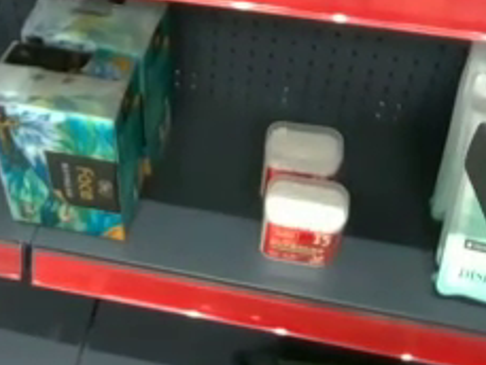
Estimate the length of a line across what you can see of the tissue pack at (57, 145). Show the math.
Actual size ~ 19.0 cm
Edge pixels: (50, 226), (67, 48)
Apparent size = sqrt((67 - 50)**2 + (226 - 48)**2) = 179 px
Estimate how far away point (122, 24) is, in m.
0.699
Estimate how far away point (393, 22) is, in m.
0.427
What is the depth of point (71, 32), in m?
0.685
